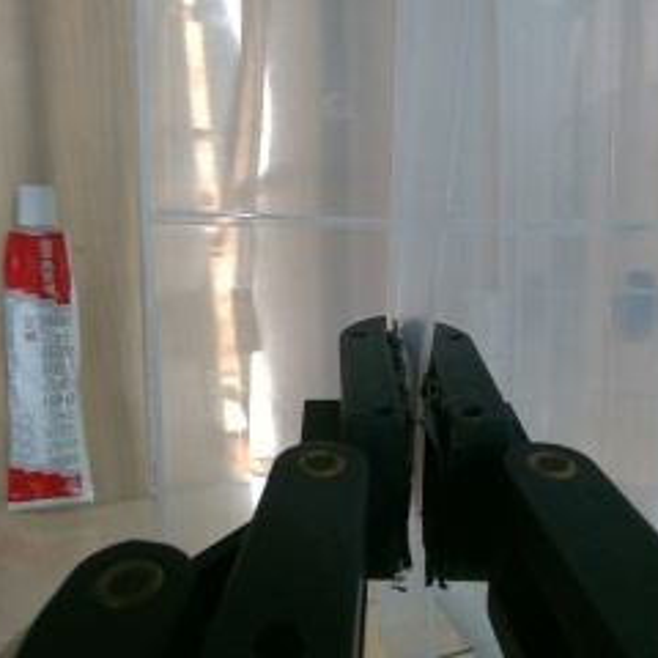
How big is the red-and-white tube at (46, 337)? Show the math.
Real span ≈ 13.3 cm
Edge pixels: (43, 187), (50, 505)
Span in the image = √((50 − 43)² + (505 − 187)²) = 318 px
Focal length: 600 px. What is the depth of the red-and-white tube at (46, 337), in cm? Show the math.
Distance from the camera = focal length × real span ÷ span in the image = 600 × 13.3 ÷ 318 = 25.1 cm
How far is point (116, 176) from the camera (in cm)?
26.0
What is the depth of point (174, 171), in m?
0.266
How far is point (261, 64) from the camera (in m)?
0.266
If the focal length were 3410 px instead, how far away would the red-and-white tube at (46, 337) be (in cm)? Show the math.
Distance from the camera = focal length × real span ÷ span in the image = 3410 × 13.3 ÷ 318 = 142.6 cm
